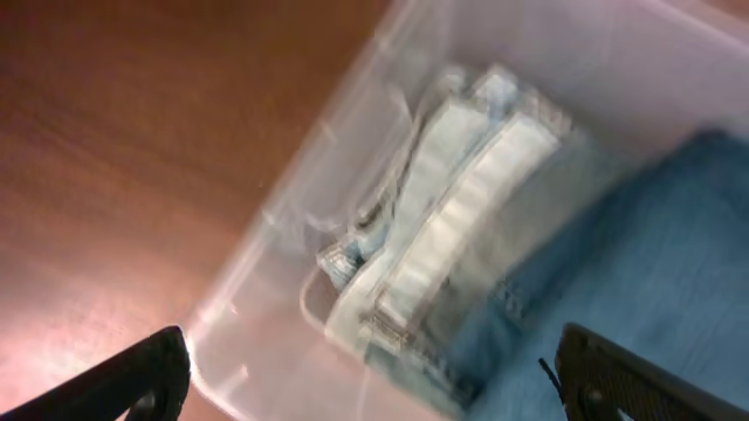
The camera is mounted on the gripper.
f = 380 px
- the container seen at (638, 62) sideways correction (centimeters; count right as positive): +18
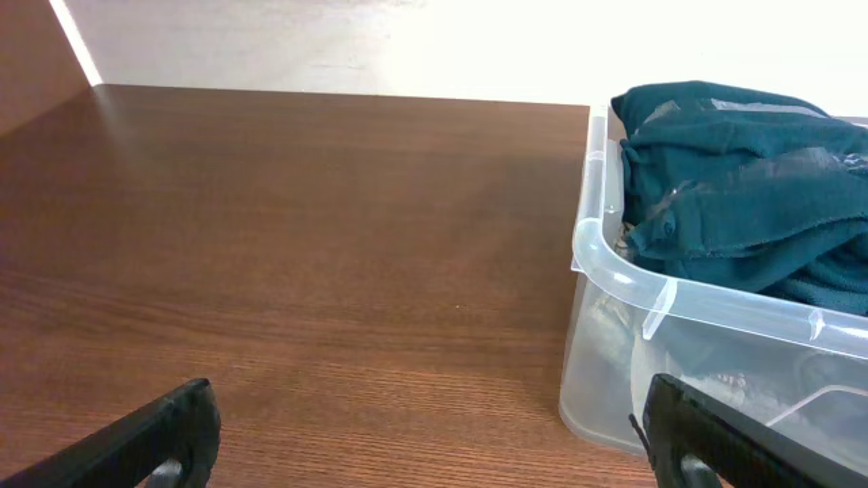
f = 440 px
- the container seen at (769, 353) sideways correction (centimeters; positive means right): +12
